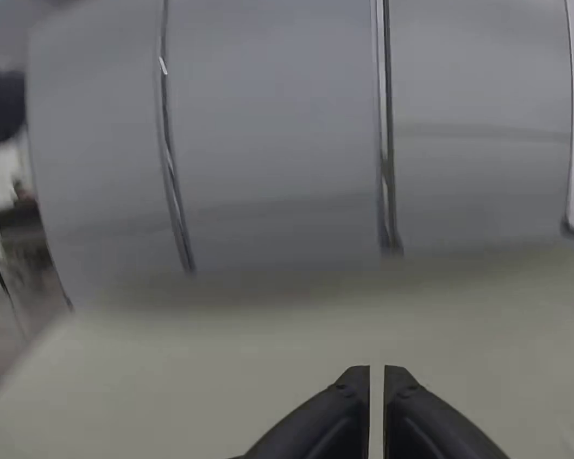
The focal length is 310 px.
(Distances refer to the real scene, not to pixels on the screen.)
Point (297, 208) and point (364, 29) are 3 feet apart.
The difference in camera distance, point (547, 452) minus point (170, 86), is -4 feet.
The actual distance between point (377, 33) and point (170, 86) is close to 3 feet.
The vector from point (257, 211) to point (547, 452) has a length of 5 feet.
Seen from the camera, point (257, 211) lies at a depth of 5 feet.
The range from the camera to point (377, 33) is 4 feet.
